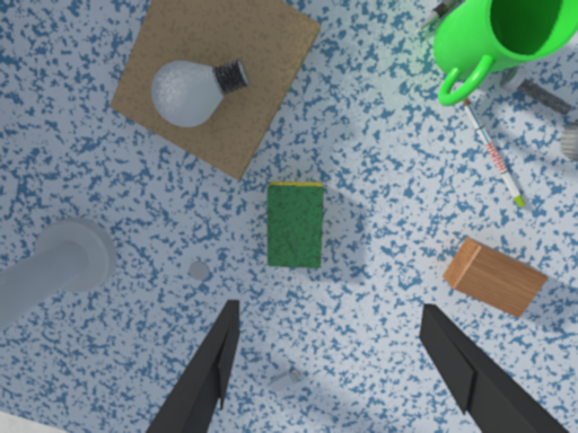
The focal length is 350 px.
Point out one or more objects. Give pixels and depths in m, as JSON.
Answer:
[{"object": "sponge", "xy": [295, 223], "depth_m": 0.369}, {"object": "bulb", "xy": [194, 89], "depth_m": 0.298}, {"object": "mug", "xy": [513, 32], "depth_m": 0.316}, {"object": "block", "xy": [493, 277], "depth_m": 0.364}, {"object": "bolt", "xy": [533, 90], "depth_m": 0.333}, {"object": "coin", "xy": [199, 271], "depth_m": 0.420}]

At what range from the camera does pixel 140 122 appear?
360 millimetres

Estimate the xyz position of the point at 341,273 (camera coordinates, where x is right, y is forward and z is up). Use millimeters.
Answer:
(61, 410, -66)

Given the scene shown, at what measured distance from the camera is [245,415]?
1.544 feet

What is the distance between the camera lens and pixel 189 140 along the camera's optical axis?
361 millimetres

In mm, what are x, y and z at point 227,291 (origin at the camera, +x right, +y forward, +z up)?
(-74, 426, -91)

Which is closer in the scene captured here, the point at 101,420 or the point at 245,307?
the point at 245,307

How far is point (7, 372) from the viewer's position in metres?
0.48

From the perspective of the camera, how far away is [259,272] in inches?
16.43

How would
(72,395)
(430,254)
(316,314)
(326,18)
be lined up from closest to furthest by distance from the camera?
(326,18) < (430,254) < (316,314) < (72,395)

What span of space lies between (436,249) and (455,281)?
40mm

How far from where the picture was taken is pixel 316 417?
46.4cm

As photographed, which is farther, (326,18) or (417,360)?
(417,360)

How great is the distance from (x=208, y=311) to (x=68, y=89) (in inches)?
11.57

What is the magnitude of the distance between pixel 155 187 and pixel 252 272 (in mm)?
147

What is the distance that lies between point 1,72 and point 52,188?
131mm

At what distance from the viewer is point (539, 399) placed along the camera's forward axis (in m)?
0.43

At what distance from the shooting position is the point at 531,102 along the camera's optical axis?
35.1 cm
